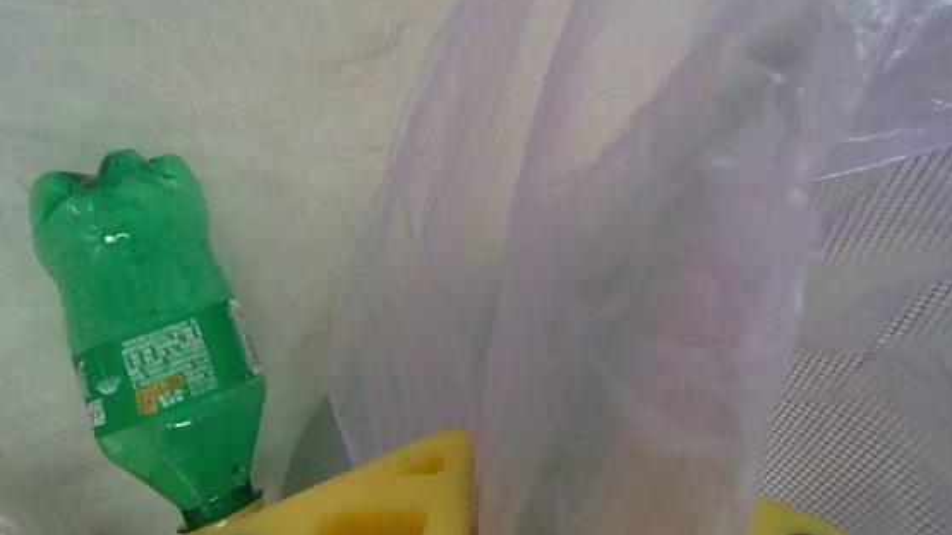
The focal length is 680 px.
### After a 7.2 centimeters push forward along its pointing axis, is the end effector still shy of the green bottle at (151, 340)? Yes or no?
yes

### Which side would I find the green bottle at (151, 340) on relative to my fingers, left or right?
left

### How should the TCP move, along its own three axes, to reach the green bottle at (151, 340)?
12.8 centimeters to the left / 7.3 centimeters down / 12.7 centimeters forward

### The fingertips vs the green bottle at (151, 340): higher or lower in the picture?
lower

